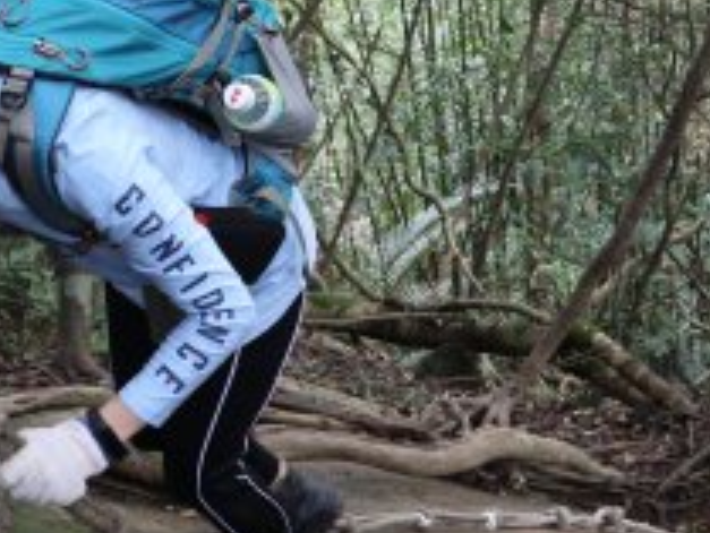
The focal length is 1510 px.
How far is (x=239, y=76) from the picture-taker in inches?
104

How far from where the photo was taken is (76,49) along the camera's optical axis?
7.95 ft

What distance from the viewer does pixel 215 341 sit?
8.20 ft

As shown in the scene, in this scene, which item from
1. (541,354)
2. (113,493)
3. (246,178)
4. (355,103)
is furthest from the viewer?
(355,103)

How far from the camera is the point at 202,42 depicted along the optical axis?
2551 millimetres

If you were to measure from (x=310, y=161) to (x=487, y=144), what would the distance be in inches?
76.7

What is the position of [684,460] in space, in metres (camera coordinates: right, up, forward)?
(1.14, -0.68, 5.55)

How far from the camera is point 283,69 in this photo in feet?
8.99

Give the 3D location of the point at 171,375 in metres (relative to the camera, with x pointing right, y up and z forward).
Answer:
(-0.30, -0.18, 2.49)

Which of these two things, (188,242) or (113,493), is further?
(113,493)

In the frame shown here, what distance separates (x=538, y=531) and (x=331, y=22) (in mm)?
7467

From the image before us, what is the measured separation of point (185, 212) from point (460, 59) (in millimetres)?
6865

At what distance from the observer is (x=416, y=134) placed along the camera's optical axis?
9.13m

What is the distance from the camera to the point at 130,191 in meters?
2.37

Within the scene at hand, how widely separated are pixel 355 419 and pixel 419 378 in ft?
7.66

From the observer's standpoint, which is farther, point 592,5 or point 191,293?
point 592,5

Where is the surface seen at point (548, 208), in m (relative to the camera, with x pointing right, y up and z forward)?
(1.07, 0.32, 8.89)

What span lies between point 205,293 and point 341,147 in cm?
886

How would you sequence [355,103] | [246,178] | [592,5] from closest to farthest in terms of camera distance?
[246,178] → [592,5] → [355,103]

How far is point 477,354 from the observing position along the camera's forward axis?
711 cm

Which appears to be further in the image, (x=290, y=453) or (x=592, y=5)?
(x=592, y=5)

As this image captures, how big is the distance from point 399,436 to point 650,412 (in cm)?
154

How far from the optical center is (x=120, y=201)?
7.79 ft
